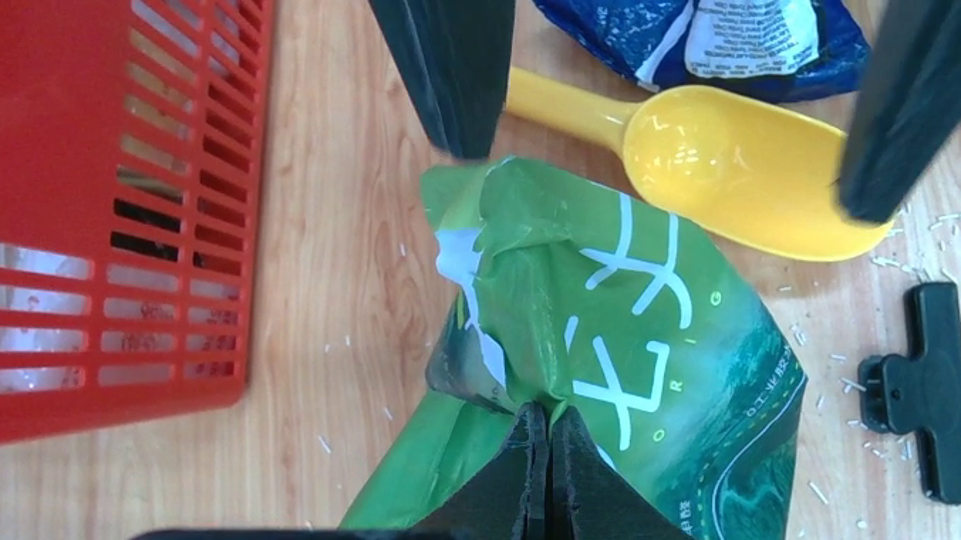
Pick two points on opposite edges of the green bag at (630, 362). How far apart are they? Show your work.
Actual size ≈ 11.4 cm
Edges: (437, 343), (805, 380)
Size in the image = √((805 − 437)² + (380 − 343)²) = 370 px
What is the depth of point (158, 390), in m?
0.292
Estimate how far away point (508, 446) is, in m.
0.114
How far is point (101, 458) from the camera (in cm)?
38.8
